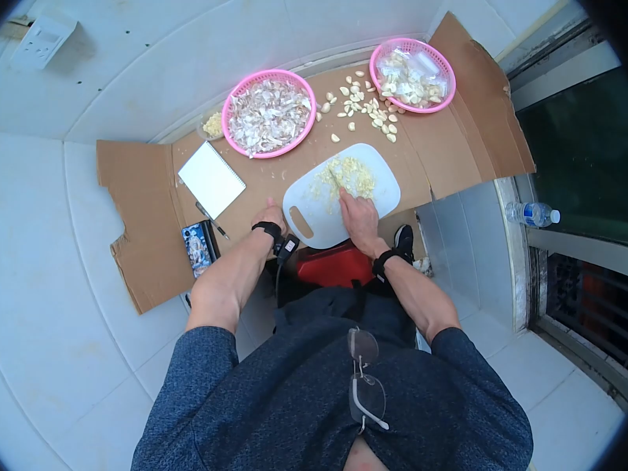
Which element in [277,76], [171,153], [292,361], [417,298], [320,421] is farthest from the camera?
[171,153]

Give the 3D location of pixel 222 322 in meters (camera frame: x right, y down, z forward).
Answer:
(-0.116, 0.112, 0.278)

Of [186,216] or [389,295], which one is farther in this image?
[186,216]

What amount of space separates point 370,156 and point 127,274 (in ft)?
2.287

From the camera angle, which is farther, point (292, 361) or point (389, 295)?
point (389, 295)

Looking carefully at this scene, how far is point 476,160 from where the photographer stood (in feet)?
1.950

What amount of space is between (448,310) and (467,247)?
0.682 metres

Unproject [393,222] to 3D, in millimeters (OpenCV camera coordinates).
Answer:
(505, -83, 1481)

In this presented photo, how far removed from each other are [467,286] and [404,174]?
727 mm

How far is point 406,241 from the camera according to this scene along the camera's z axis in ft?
4.427

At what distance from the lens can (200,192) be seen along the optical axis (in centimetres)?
66.5

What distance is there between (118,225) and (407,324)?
0.735m

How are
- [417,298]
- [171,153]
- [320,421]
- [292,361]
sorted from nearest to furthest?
[320,421]
[292,361]
[417,298]
[171,153]

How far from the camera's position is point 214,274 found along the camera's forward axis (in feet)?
1.099

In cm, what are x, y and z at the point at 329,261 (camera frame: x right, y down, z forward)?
(6.9, 11.0, 103.3)

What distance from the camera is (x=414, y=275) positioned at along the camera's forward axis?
0.450 m

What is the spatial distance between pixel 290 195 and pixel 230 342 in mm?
466

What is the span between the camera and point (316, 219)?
0.661 meters

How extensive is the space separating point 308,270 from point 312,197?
429 millimetres

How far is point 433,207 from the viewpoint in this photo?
1.146 meters

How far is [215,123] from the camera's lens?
607 millimetres

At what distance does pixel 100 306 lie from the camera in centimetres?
34.3

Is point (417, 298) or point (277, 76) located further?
point (277, 76)
